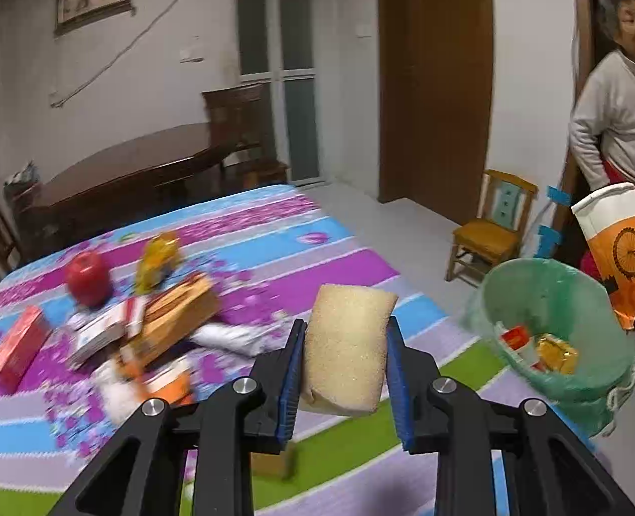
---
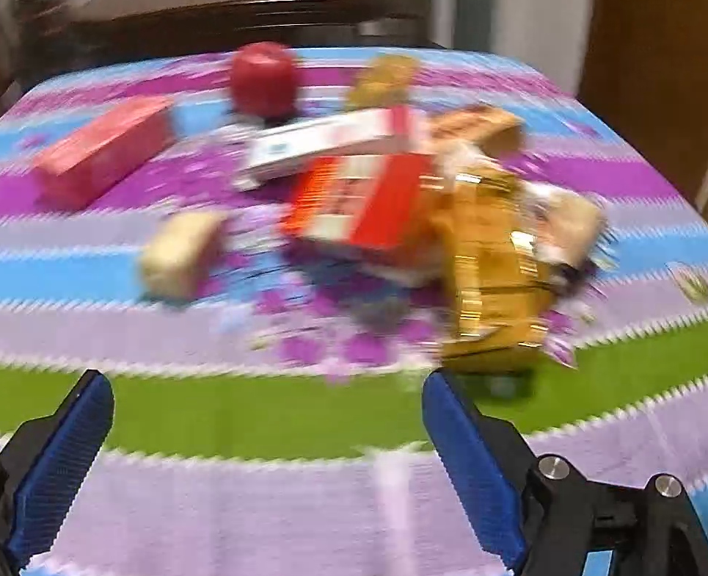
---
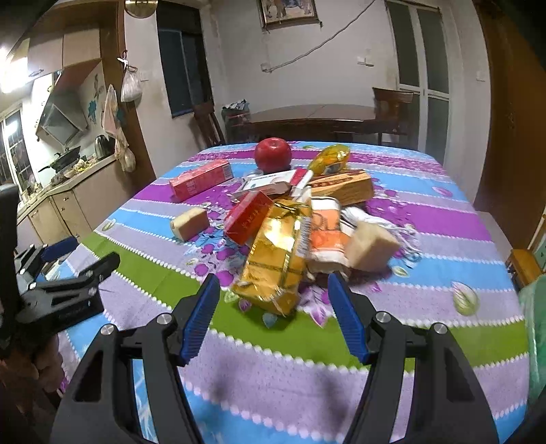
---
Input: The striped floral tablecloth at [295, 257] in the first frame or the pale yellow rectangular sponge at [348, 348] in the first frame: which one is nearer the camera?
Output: The pale yellow rectangular sponge.
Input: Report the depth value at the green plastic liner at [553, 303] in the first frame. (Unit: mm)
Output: 373 millimetres.
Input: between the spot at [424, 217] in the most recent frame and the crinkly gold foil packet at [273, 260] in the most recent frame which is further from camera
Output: The spot at [424, 217] in the most recent frame.
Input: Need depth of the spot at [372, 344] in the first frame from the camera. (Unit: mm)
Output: 102 millimetres.
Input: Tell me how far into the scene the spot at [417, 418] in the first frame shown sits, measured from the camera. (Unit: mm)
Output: 69 millimetres.
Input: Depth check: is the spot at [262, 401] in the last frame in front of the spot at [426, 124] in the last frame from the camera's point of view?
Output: Yes.
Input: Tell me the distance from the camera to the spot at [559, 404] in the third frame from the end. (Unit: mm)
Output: 209 millimetres.
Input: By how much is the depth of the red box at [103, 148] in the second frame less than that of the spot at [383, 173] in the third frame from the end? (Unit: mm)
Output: 1755 millimetres.
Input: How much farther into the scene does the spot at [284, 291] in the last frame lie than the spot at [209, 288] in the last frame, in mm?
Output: 58 millimetres.
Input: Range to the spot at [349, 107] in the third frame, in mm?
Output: 1458 millimetres.
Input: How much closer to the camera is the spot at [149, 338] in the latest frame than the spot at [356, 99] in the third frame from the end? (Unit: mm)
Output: 1929 millimetres.
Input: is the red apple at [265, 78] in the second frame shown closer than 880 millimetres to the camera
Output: Yes.
